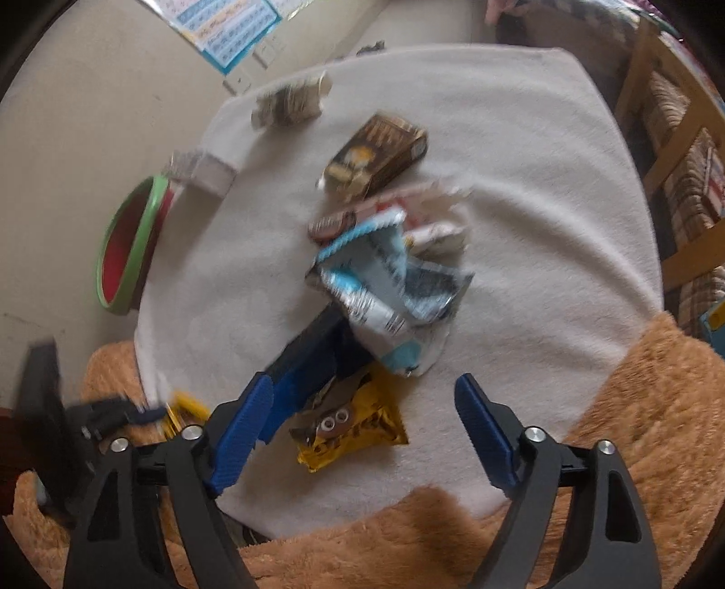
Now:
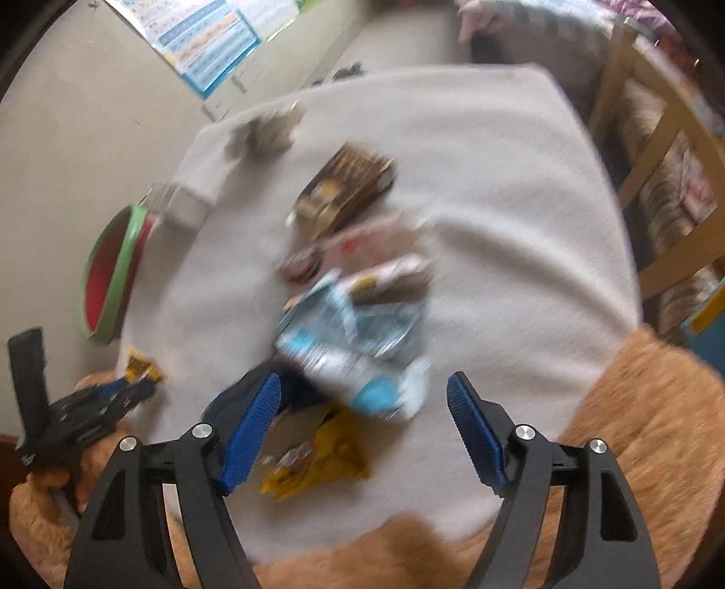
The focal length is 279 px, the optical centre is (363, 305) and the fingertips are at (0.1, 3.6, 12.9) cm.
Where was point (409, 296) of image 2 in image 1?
[445, 259]
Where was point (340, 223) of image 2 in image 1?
[373, 188]
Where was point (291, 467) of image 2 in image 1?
[327, 436]
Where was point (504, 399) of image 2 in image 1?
[529, 373]
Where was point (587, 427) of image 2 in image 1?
[608, 406]
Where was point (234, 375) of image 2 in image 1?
[258, 339]
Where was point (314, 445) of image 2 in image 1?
[351, 411]
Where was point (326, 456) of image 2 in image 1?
[362, 422]
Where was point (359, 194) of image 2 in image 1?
[392, 160]
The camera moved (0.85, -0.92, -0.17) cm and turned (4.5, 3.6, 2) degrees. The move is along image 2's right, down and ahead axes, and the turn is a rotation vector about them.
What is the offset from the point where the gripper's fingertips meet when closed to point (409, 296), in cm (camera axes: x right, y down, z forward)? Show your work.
Same point in image 1: (445, 259)
Lens distortion: small
With the camera's turn undone = (445, 259) rotated by (-4.5, -3.6, -2) degrees = (424, 279)
Shift in y = 279 - 296 = -17 px
Pixels from centre = 279 - 305 = -26 px
Depth = (focal length × move down - pixels from centre × move ahead) / shift = (279 × (-0.92) - (-26) × (-0.17)) / (-17) = (-256.68 - 4.42) / (-17) = -261.1 / (-17) = 15.4 cm
Right of the camera = (x - centre x) × depth / focal length = (409 - 363) × 15.4 / 279 = 2.5 cm
Down from the camera = (y - centre y) × depth / focal length = (296 - 305) × 15.4 / 279 = -0.5 cm
Offset = (right, down, depth) - fingertips = (2.5, -0.5, 15.4) - (0.1, 3.6, 12.9) = (2.4, -4.1, 2.5) cm
Is that point where the fingertips would close? no
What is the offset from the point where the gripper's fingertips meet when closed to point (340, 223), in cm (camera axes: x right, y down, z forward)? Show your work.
Same point in image 1: (373, 188)
Lens distortion: small
With the camera's turn undone = (373, 188) rotated by (-4.5, -3.6, -2) degrees = (352, 213)
Shift in x = 352 - 340 = 12 px
Pixels from centre = 352 - 363 = -11 px
Depth = (focal length × move right - pixels from centre × move ahead) / shift = (279 × 0.85 - (-11) × (-0.17)) / 12 = (237.15 - 1.87) / 12 = 235.28 / 12 = 19.6 cm
Right of the camera ≈ -1.7 cm
Down from the camera ≈ -6.0 cm
Offset = (right, down, depth) - fingertips = (-1.7, -6.0, 19.6) - (0.1, 3.6, 12.9) = (-1.8, -9.6, 6.7) cm
Is that point where the fingertips would close? no
